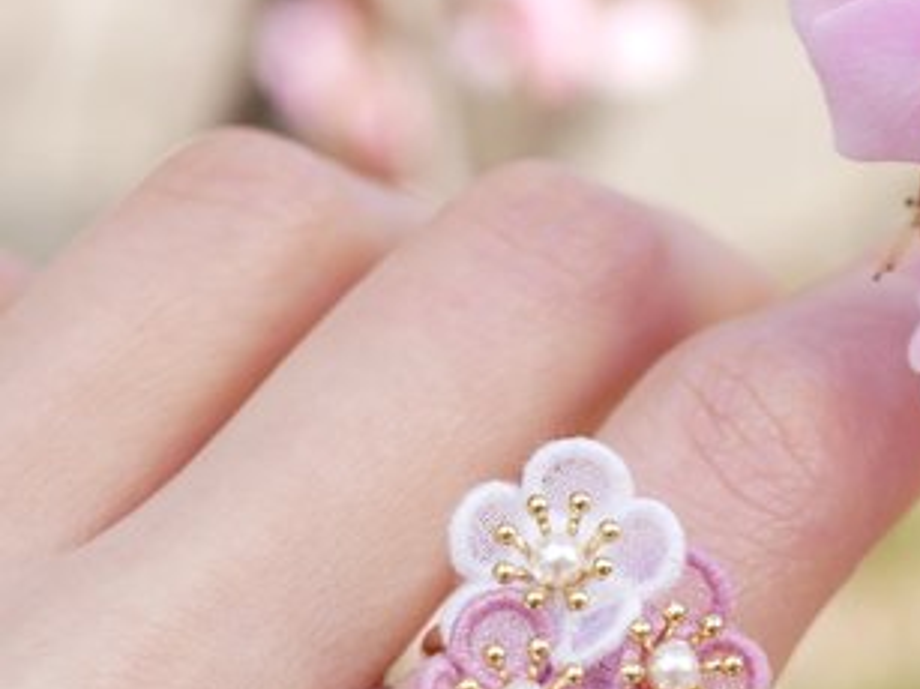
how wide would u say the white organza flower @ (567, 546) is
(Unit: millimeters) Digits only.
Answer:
15
